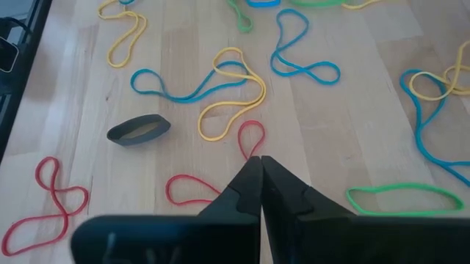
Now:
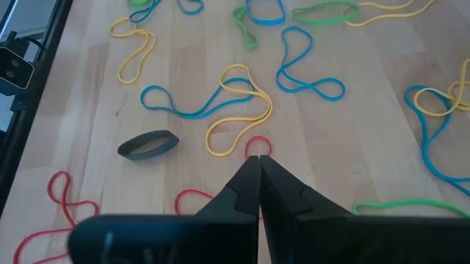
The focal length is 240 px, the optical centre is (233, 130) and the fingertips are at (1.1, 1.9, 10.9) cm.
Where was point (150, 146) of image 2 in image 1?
[141, 131]
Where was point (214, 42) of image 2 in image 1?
[207, 24]
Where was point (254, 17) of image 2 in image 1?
[248, 0]
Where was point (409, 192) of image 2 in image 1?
[401, 176]
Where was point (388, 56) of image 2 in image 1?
[384, 40]
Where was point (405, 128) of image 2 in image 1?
[399, 113]
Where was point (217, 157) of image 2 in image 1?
[210, 142]
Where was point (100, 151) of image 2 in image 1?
[90, 136]
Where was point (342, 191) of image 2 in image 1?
[335, 175]
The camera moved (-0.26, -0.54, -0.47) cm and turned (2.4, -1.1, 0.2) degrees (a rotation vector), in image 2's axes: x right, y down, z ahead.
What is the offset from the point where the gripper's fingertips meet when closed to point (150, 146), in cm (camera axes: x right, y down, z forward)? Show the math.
Match in image 1: (141, 131)
Lens distortion: small
With the camera's turn undone = (141, 131) rotated by (-2.4, 1.1, -0.2) degrees = (146, 141)
Parallax in y = 141 - 146 = -5 px, too small to triangulate
Estimated depth ≈ 24.2 cm
Right of the camera = (x - centre x) × depth / focal length = (150 - 233) × 24.2 / 240 = -8.4 cm
Down from the camera = (y - centre y) × depth / focal length = (146 - 130) × 24.2 / 240 = 1.6 cm
Offset = (right, down, depth) - fingertips = (-8.4, 1.6, 24.2) - (1.1, 1.9, 10.9) = (-9.5, -0.3, 13.3) cm
If I closed now, would that point be between the fingertips? no
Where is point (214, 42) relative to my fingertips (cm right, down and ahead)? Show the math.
Match in image 1: (207, 24)
Lens distortion: small
With the camera's turn undone = (207, 24) rotated by (-2.4, 1.1, -0.2) degrees = (212, 36)
Parallax in y = 36 - 42 = -6 px, too small to triangulate
Estimated depth ≈ 30.3 cm
Right of the camera ≈ -2.4 cm
Down from the camera ≈ -11.3 cm
Offset = (right, down, depth) - fingertips = (-2.4, -11.3, 30.3) - (1.1, 1.9, 10.9) = (-3.5, -13.2, 19.4) cm
If I closed now, would that point be between the fingertips? no
